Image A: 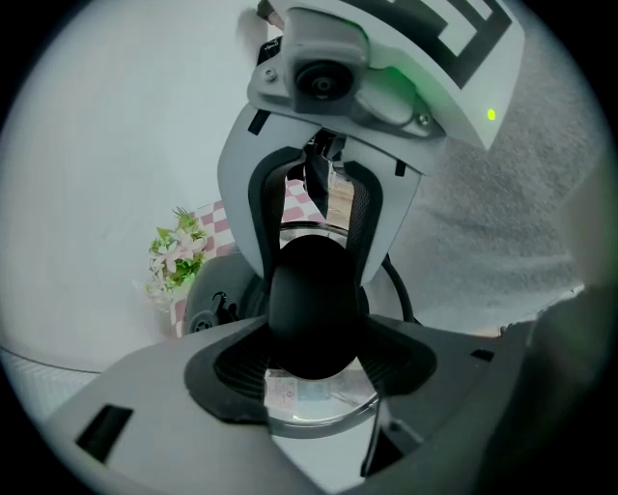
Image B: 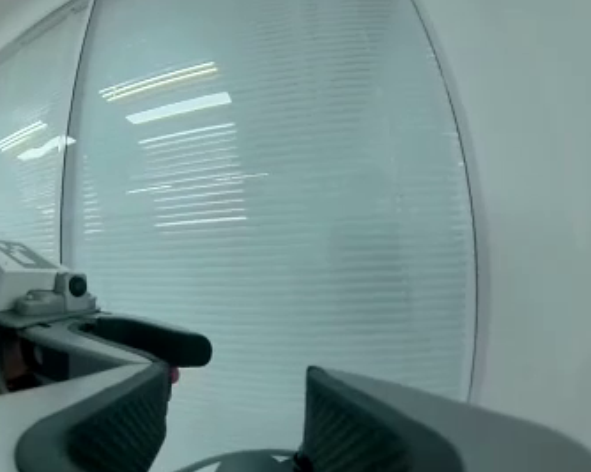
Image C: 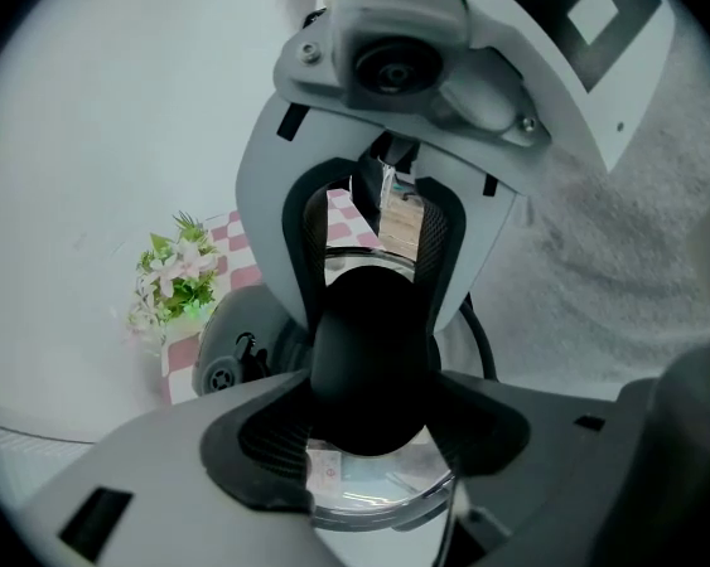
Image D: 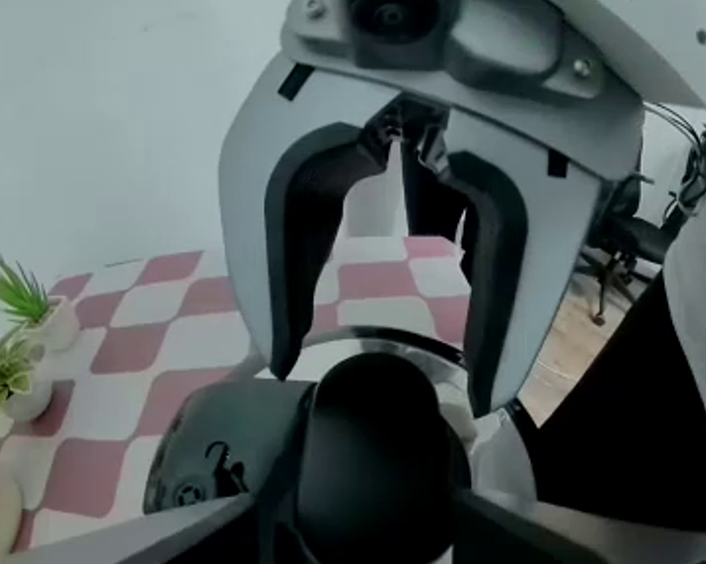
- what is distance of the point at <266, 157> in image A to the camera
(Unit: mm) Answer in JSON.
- {"result_mm": 76}
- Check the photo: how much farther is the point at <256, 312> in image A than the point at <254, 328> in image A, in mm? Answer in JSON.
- {"result_mm": 41}
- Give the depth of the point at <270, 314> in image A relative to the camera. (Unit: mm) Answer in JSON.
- {"result_mm": 81}
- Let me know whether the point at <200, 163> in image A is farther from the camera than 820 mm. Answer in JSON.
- {"result": false}
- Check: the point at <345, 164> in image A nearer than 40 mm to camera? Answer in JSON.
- {"result": false}
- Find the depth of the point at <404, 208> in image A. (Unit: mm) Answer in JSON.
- {"result_mm": 91}
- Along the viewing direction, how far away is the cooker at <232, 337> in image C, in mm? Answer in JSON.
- {"result_mm": 122}
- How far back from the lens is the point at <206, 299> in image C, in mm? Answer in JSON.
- {"result_mm": 268}
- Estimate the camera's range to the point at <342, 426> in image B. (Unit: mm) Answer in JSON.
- {"result_mm": 70}
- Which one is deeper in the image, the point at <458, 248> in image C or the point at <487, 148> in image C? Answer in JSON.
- {"result": "point at <458, 248> in image C"}
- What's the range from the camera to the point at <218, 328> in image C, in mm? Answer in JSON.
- {"result_mm": 126}
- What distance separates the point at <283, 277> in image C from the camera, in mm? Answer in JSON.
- {"result_mm": 82}
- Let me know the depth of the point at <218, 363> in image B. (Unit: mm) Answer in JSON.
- {"result_mm": 560}
